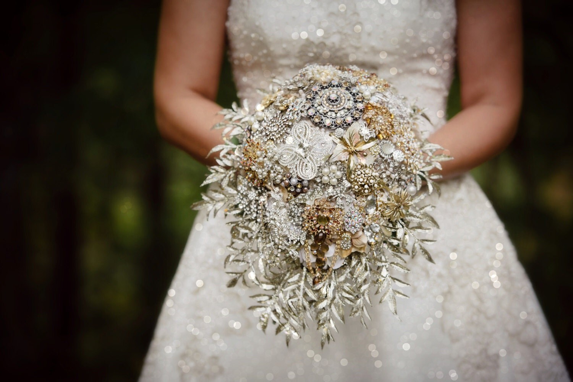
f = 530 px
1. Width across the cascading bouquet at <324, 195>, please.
It measures about 28.6 cm.
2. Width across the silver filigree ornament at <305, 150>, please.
It measures about 6.2 cm.
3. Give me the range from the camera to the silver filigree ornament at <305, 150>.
Depth: 63.2 cm.
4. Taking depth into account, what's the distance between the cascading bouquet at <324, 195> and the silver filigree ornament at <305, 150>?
The distance is about 5.8 cm.
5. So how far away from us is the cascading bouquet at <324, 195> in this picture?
Depth: 63.2 cm.
